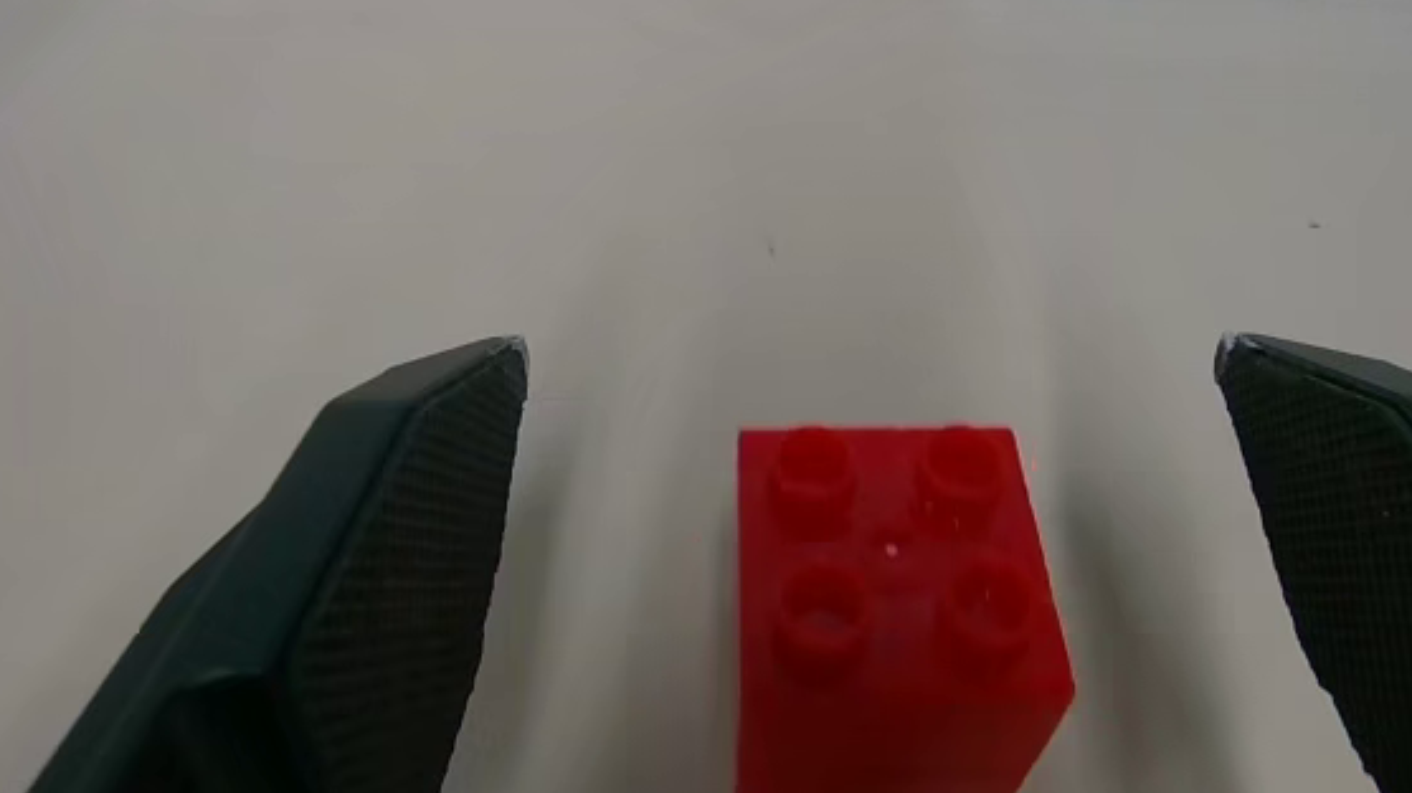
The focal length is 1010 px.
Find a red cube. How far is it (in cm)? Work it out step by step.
Position in the image: (896, 624)
Opposite edges: (741, 633), (1063, 633)
Apparent size = 1063 - 741 = 322 px
True size ~ 2.7 cm
Distance from the camera = focal length * true size / apparent size = 1010 * 2.7 / 322 = 8.5 cm
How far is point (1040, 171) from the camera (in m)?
0.18
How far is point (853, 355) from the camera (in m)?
0.15
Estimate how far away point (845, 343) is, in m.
0.15
